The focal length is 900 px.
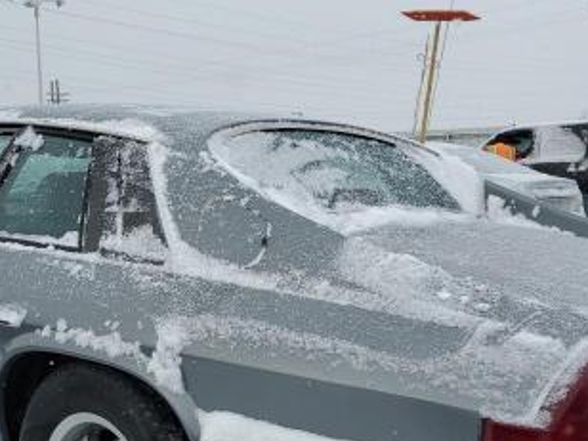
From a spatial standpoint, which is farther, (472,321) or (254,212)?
(254,212)

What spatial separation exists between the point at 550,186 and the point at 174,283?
19.9 feet

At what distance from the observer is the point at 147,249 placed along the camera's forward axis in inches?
93.9

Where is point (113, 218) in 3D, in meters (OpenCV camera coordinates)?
(-0.51, 0.00, 2.52)

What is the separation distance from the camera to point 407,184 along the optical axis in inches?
122

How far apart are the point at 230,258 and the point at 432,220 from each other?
29.8 inches

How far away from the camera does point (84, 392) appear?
7.78ft

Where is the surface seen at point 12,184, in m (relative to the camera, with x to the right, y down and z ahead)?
(-0.90, -0.12, 2.88)

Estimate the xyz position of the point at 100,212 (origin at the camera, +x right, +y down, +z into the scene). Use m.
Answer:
(-0.55, -0.02, 2.56)

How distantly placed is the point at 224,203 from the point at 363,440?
77 cm

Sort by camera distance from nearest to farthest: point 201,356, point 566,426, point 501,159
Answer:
point 566,426 < point 201,356 < point 501,159

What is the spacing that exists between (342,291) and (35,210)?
119 centimetres

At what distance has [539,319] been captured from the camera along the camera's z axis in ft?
6.13

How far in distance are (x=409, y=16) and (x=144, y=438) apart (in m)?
10.3

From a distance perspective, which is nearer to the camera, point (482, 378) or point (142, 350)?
point (482, 378)

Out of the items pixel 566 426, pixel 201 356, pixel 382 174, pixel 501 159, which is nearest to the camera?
pixel 566 426

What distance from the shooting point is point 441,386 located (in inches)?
71.2

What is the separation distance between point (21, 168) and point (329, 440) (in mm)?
1501

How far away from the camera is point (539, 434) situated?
1.72 m

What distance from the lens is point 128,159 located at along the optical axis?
2.59m

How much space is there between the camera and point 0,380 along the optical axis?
8.53 feet

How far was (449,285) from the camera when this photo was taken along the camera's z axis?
6.60 ft

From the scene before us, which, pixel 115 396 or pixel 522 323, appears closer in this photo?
pixel 522 323
